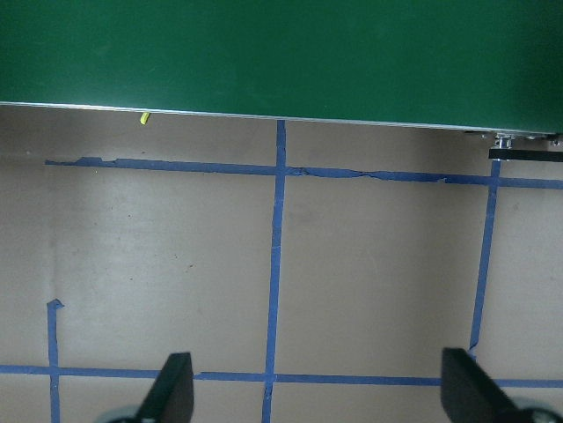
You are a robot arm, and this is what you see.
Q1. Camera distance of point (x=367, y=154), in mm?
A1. 448

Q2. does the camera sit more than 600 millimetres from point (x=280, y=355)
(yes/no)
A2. no

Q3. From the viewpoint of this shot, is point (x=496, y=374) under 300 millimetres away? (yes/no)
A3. no

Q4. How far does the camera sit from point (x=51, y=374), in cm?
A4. 47.1

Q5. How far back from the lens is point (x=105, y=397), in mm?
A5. 477

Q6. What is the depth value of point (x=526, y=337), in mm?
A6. 486

